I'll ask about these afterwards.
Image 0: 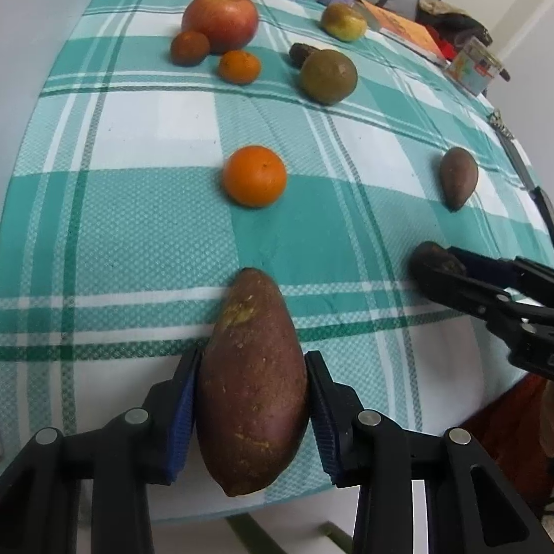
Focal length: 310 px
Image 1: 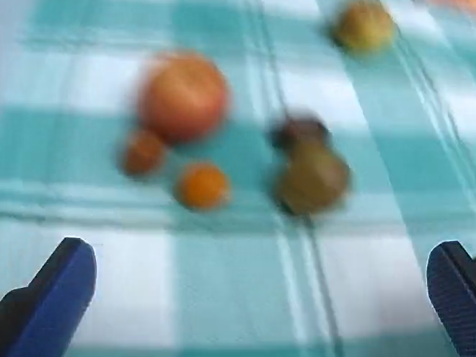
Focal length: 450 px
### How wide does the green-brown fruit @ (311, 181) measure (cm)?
The green-brown fruit @ (311, 181): about 4.3 cm.

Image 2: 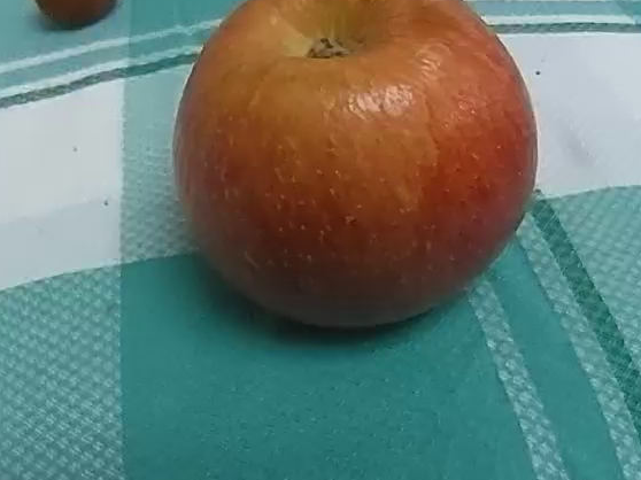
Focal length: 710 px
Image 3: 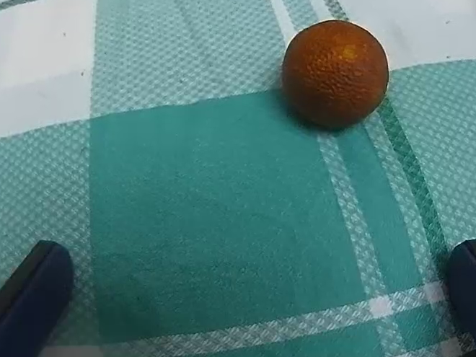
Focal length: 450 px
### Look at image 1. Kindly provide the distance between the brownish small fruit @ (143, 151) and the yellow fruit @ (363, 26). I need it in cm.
I get 25.6 cm.

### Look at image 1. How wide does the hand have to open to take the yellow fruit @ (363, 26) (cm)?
5.7 cm or so.

